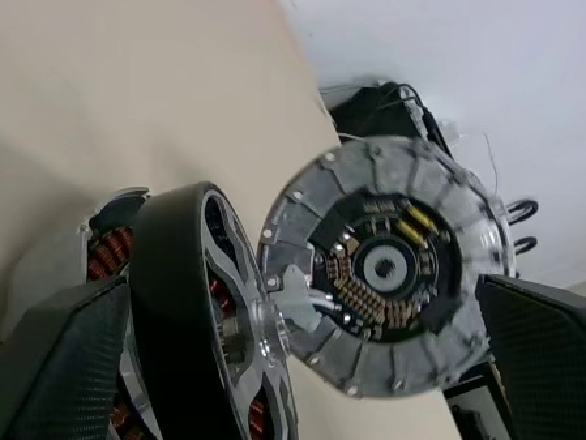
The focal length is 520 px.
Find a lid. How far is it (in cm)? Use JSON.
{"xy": [384, 233], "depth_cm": 18.1}
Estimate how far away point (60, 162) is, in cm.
15.9
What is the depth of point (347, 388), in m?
0.184
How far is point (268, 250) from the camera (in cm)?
17.1
